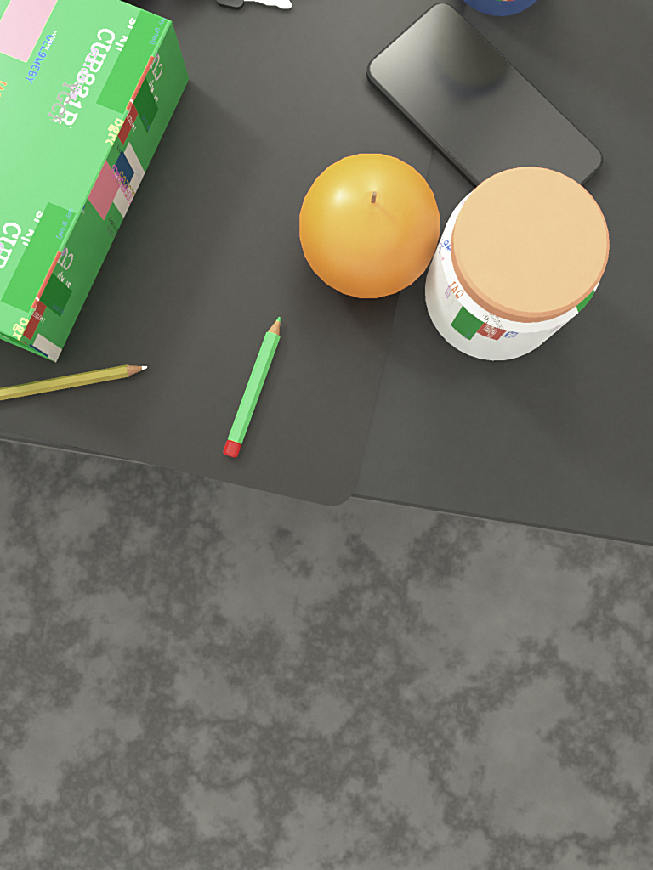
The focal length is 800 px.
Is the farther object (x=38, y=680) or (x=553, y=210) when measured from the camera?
(x=38, y=680)

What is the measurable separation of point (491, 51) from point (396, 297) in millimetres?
170

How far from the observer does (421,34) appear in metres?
0.511

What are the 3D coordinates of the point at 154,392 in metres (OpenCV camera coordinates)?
(-0.106, -0.026, 0.493)

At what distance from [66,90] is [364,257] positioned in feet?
0.637

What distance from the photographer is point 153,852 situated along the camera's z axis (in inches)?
42.60

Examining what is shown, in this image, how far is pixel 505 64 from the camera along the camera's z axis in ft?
1.669

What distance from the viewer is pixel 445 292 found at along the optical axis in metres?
0.436

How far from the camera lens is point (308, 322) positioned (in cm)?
49.8

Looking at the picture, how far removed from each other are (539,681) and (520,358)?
2.451 ft

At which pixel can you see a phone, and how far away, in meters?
[476, 102], 0.506 meters

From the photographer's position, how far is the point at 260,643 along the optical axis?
1.114 m

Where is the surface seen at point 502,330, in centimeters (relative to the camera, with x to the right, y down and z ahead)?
(9.3, -5.5, 42.2)

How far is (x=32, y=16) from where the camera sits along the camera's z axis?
1.495 feet

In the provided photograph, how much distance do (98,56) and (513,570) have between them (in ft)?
2.881

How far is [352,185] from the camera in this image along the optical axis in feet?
1.415

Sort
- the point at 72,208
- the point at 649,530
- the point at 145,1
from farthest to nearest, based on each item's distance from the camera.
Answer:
the point at 145,1 > the point at 649,530 > the point at 72,208

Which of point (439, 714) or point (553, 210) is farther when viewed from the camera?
point (439, 714)
